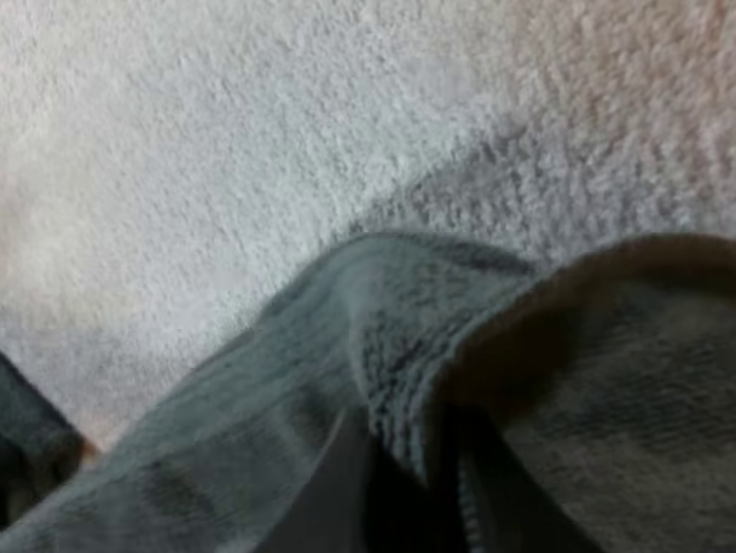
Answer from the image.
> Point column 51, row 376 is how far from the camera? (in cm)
40.2 centimetres
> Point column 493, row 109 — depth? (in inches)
7.7 inches
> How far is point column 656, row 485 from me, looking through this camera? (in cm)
18.5 centimetres
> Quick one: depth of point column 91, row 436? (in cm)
39.8 centimetres
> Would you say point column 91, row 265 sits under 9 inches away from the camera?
no
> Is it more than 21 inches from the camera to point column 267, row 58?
no
